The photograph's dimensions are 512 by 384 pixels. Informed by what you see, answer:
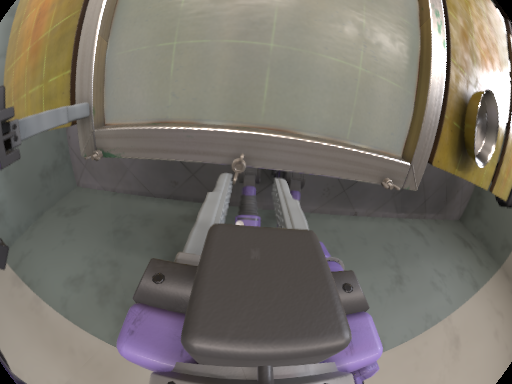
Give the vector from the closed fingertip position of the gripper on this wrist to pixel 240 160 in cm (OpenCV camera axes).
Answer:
(-0.9, -1.8, -2.2)

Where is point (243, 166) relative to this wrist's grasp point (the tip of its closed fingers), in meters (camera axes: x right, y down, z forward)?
(-0.008, -0.015, -0.010)

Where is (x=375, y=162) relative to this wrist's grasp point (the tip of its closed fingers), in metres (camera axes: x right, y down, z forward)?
(0.135, -0.025, 0.005)

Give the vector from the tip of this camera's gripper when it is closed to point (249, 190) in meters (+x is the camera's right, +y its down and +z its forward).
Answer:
(-0.023, 0.001, 0.583)

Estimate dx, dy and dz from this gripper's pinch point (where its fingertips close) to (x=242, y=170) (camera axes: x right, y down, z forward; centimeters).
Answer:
(-0.9, -1.2, -0.8)

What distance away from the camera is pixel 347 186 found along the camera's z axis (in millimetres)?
1301

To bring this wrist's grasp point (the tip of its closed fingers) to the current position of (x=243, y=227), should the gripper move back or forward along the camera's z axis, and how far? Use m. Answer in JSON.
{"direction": "back", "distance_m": 0.119}

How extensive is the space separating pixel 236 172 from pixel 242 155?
0.019 meters

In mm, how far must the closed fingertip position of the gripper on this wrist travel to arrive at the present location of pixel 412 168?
203

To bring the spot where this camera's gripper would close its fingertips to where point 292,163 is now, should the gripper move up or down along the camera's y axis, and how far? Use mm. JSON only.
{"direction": "up", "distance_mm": 20}

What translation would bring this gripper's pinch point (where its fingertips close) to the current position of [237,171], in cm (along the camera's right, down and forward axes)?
(-1.3, -1.1, -0.8)

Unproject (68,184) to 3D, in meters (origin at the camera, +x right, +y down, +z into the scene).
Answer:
(-1.809, -0.072, 1.129)

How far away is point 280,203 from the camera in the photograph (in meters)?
0.128

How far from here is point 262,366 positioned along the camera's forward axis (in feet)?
0.082

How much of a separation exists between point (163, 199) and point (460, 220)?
389.1 cm

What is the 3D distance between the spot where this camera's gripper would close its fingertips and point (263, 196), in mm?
1166

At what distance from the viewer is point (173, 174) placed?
1239 millimetres

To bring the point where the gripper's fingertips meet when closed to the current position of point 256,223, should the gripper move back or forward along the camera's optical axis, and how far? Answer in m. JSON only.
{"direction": "forward", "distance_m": 0.544}

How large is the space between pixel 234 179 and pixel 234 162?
0.015 meters

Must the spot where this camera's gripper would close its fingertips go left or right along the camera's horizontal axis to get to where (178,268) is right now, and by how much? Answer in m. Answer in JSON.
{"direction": "left", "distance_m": 0.024}
